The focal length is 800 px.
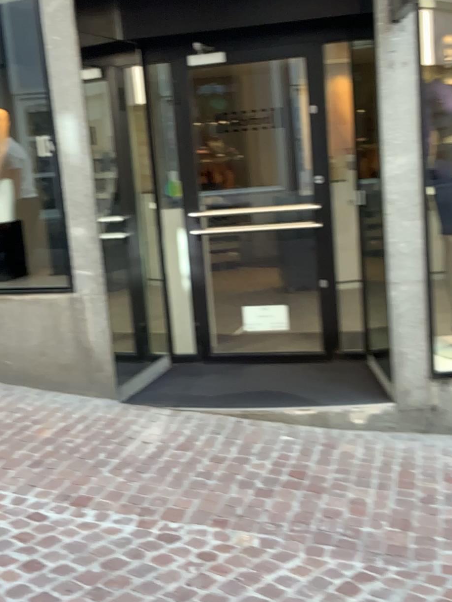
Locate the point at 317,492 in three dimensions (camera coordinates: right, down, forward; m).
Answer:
(0.43, 0.89, 3.75)

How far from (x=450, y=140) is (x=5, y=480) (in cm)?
309

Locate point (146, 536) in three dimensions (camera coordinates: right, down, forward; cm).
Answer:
(-32, 96, 328)

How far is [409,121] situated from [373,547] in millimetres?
2225

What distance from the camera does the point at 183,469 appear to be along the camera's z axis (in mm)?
3957

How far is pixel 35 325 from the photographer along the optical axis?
495 centimetres

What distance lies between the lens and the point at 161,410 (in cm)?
468

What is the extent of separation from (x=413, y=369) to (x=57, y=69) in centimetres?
265

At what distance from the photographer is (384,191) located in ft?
14.3

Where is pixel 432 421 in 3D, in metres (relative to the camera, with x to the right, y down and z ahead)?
(1.16, 0.68, 4.50)

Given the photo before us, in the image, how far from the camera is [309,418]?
452 cm

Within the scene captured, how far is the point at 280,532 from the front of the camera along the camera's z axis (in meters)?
3.35

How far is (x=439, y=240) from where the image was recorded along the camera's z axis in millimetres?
4607

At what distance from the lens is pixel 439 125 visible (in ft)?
15.3

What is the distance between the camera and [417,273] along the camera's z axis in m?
4.34

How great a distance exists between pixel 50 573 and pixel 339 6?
3544 millimetres
